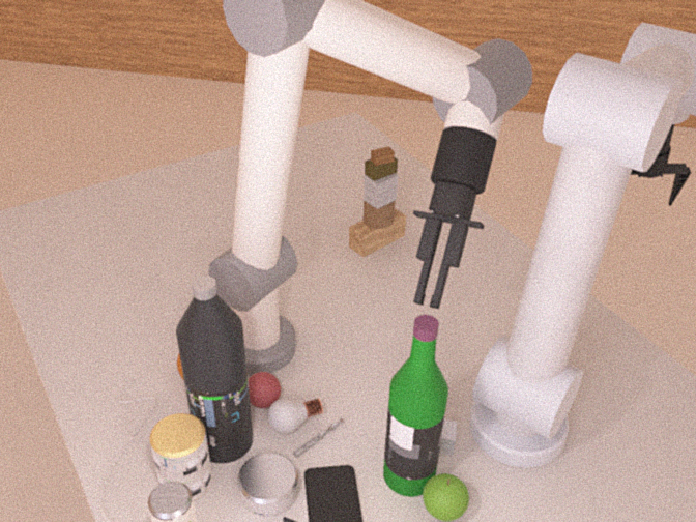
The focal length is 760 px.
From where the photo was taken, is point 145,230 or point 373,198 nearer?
point 373,198

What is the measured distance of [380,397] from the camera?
1214 mm

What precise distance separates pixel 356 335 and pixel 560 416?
38.4cm

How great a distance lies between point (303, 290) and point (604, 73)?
718 millimetres

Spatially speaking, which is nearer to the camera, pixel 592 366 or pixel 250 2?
pixel 250 2

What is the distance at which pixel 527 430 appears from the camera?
110.5 centimetres

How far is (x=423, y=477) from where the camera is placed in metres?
1.048

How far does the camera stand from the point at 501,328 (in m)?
1.343

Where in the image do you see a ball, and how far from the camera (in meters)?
[263, 389], 1.155 meters

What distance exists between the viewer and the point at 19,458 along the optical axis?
207.8cm

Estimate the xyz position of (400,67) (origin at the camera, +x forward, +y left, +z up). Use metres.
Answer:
(0.926, -0.064, 0.235)

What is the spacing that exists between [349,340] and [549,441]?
0.375 meters

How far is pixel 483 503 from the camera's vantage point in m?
1.066

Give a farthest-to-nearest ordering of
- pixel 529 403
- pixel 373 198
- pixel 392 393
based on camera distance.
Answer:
pixel 373 198
pixel 529 403
pixel 392 393

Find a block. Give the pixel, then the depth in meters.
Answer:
(380, 169), 1.413 meters

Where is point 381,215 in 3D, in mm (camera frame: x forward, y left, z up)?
(1461, -65, 87)

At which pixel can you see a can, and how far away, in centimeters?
(182, 453), 98.9 centimeters

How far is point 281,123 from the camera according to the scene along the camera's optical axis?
0.949 metres

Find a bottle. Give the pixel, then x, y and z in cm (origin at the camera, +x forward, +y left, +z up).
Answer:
(415, 414), at (96.1, -8.6, -19.5)

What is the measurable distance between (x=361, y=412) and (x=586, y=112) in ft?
1.893

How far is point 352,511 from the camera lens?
1042mm
